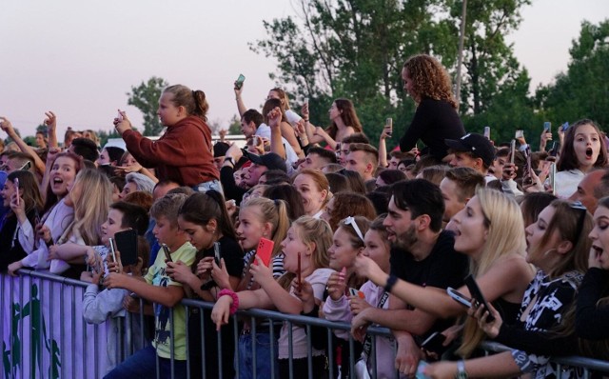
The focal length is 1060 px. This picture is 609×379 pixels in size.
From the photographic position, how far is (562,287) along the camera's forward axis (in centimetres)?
432

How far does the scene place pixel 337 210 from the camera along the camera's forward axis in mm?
6637

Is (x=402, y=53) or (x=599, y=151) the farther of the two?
(x=402, y=53)

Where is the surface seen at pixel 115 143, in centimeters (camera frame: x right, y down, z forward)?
(-340, -83, 1911)

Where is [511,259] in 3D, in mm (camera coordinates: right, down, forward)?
(915, 309, 4691)

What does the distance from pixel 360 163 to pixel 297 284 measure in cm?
427

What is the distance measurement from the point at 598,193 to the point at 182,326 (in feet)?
8.49

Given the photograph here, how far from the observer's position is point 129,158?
11.9m

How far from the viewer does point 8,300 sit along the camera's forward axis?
8.77 m

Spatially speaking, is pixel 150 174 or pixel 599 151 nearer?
pixel 599 151

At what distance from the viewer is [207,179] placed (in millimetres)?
8953

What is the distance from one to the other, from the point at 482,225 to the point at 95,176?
4.39 m

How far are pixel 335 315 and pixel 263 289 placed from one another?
60cm

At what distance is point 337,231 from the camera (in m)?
5.80

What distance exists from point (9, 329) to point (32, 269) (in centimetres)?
59

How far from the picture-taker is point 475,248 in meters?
4.73

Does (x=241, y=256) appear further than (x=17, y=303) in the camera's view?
No

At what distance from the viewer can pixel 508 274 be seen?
466 centimetres

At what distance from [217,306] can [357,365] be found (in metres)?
1.31

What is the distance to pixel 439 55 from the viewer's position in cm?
5084

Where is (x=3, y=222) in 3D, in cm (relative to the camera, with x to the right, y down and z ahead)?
(-260, 28, 917)

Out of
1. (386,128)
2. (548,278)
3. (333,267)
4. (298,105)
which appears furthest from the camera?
(298,105)

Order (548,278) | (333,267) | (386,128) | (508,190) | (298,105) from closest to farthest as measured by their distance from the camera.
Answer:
(548,278)
(333,267)
(508,190)
(386,128)
(298,105)
